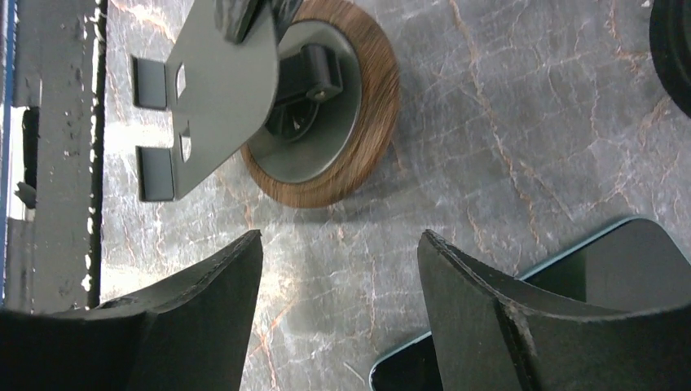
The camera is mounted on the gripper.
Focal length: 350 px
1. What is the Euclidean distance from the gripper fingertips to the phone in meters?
0.125 metres.
